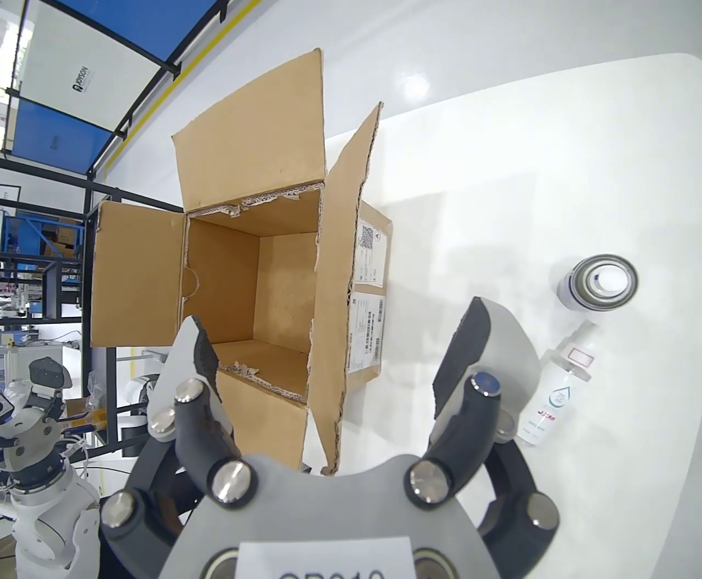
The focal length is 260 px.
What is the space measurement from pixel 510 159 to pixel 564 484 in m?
0.37

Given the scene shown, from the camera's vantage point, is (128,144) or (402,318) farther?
(128,144)

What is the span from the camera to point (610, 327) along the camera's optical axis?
0.25 m

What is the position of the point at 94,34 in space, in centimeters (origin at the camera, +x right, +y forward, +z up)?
(-194.5, 177.3, 207.4)

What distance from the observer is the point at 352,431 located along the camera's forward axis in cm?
42.9

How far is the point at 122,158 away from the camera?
2951 millimetres

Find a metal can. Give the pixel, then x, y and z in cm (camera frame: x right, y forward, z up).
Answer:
[599,282], at (18.4, 17.6, 0.9)

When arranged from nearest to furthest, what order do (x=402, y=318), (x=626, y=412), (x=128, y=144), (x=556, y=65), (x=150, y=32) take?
(x=626, y=412)
(x=402, y=318)
(x=556, y=65)
(x=150, y=32)
(x=128, y=144)

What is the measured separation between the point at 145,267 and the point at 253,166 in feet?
0.81

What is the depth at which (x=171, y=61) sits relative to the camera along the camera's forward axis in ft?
7.10

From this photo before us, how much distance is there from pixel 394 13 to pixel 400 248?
140.3 centimetres

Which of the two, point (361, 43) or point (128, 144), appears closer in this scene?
point (361, 43)

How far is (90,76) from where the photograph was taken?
213.6cm

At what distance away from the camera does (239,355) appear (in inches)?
17.13

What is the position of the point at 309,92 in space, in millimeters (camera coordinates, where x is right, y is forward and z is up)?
(-32, 259, 206)

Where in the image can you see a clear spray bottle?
(558, 386)

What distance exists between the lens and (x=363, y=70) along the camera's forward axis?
1.17 meters

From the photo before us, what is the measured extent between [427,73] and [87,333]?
160.7 centimetres

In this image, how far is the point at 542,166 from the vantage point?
28.4 cm

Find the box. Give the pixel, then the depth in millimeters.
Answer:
(256, 273), 552 millimeters
